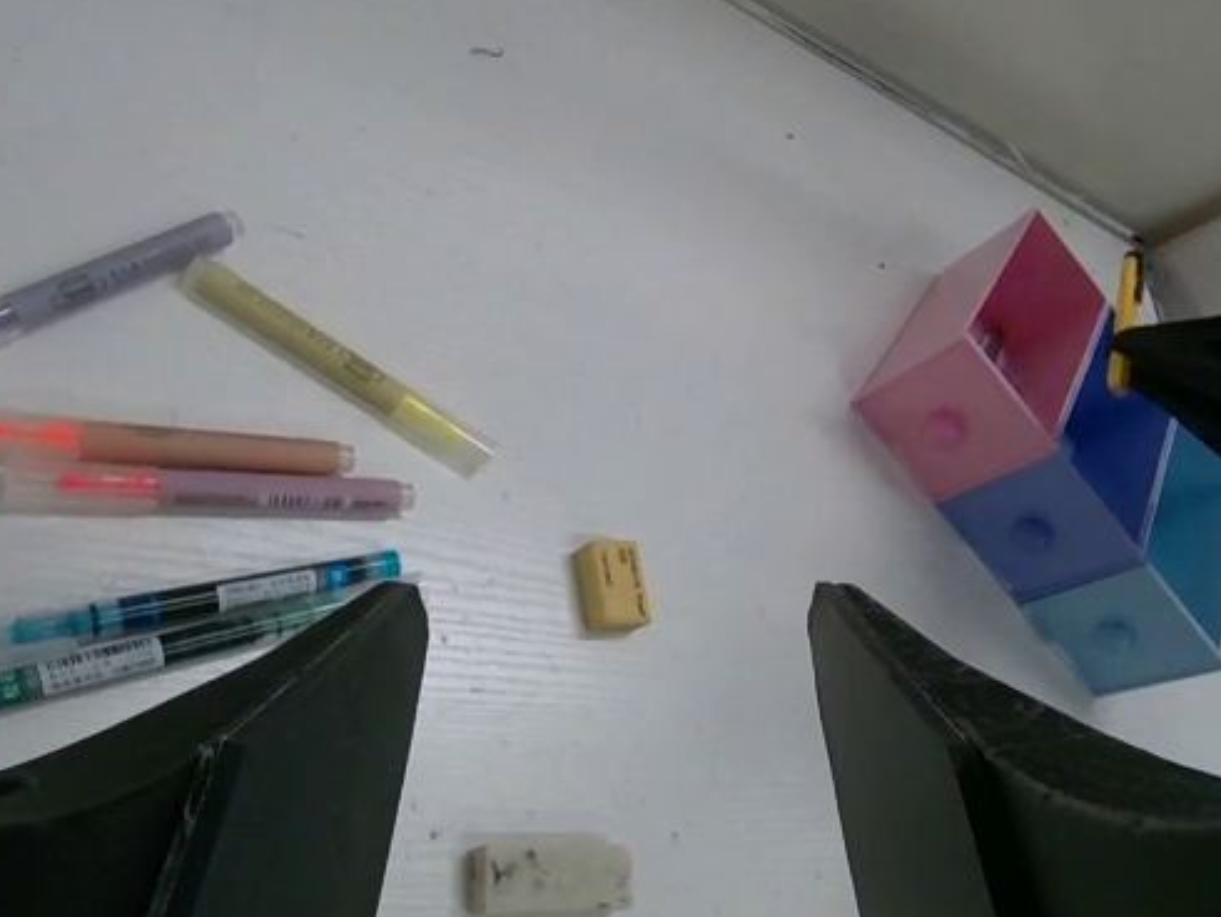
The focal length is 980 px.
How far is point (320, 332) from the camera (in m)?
0.34
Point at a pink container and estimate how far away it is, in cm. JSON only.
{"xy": [970, 392], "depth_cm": 47.4}
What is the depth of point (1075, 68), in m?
0.71
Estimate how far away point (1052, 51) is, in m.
0.69
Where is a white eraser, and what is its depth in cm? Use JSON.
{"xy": [522, 878], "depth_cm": 30.4}
